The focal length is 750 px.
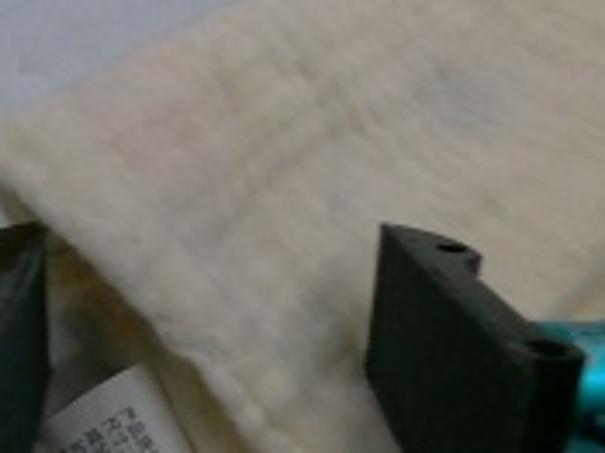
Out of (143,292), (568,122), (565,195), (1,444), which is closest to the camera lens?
(1,444)

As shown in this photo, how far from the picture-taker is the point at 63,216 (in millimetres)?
83

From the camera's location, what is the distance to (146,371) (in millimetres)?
85

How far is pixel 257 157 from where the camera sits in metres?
0.116

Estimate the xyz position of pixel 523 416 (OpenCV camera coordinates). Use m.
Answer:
(0.018, 0.016, 0.069)

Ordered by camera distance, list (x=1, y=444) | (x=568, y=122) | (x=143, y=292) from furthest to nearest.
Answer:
(x=568, y=122), (x=143, y=292), (x=1, y=444)

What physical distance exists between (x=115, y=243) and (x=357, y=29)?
70 millimetres

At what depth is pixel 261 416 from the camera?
0.082 metres

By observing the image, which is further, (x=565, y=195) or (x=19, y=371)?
(x=565, y=195)

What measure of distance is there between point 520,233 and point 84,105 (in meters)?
0.062

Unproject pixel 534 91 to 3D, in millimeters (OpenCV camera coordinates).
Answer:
(38, -23, 139)

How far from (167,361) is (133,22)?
0.271ft

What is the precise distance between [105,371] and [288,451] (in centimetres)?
2.6

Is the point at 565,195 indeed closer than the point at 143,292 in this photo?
No

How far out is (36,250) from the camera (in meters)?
0.081

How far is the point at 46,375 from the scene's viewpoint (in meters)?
0.083

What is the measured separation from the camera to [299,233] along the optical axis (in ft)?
0.368

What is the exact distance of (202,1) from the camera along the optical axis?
15.4 centimetres

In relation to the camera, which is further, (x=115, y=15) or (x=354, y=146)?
(x=115, y=15)

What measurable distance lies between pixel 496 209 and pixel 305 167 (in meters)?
0.028

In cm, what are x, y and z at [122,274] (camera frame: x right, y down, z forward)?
(-2.1, 0.6, 8.4)

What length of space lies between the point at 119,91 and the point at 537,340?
0.215 ft

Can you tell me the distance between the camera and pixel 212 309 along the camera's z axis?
0.315ft
